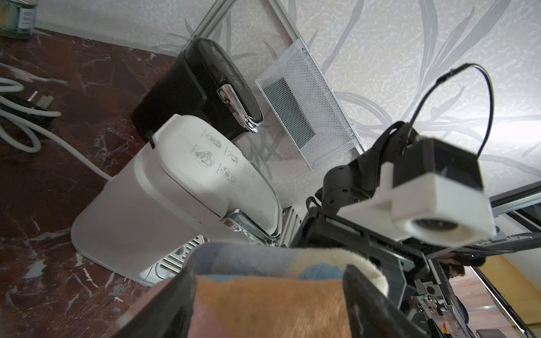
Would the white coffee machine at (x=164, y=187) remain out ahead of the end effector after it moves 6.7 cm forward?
yes
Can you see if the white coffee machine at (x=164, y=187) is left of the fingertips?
yes
